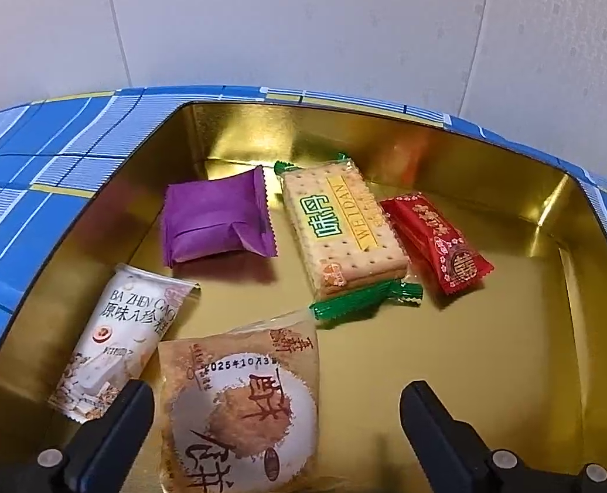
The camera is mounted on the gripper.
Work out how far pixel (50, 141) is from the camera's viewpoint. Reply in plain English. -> 30 centimeters.
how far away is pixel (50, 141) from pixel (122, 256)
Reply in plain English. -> Around 23 centimeters.
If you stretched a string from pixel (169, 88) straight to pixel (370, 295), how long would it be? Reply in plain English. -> Close to 32 centimeters.
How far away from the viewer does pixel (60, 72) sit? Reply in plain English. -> 38 centimeters.
